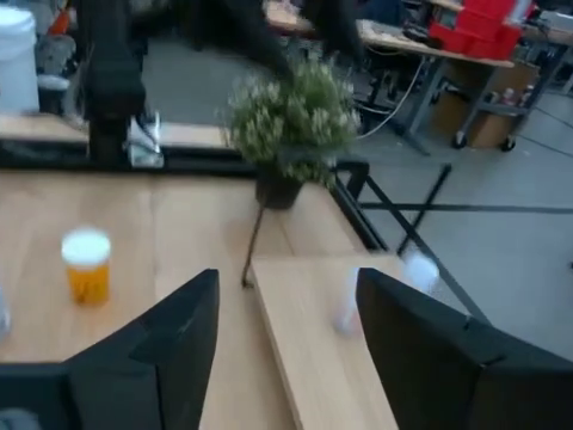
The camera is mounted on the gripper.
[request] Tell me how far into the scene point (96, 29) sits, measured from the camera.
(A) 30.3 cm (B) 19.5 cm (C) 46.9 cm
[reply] C
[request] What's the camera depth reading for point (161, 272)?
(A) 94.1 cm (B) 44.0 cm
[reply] B
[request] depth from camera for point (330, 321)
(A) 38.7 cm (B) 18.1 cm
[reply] A
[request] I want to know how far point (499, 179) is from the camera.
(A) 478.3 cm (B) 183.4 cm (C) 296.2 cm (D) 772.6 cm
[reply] C
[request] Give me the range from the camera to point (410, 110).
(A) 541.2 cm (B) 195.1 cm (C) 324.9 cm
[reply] C
